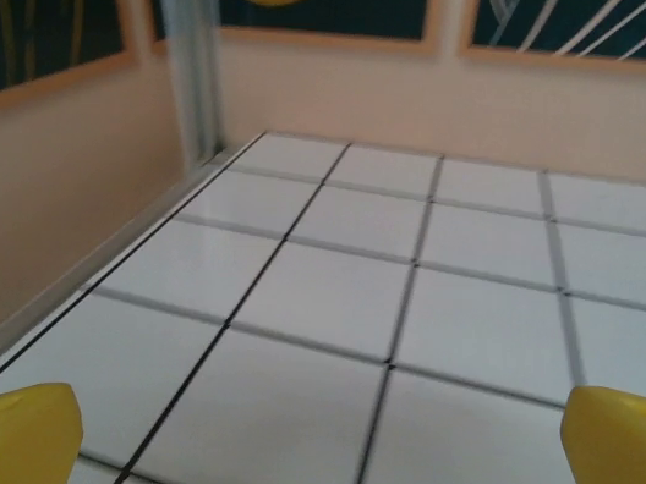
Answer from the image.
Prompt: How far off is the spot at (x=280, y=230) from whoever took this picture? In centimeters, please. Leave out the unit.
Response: 38.4

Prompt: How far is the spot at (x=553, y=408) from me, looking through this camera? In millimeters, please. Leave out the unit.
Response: 249

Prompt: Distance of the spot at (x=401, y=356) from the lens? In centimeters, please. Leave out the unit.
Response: 27.7

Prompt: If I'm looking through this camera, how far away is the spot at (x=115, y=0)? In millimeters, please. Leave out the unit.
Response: 407

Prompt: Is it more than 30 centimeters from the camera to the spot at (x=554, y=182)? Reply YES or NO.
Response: YES

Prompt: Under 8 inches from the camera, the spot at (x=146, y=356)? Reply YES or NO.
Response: NO

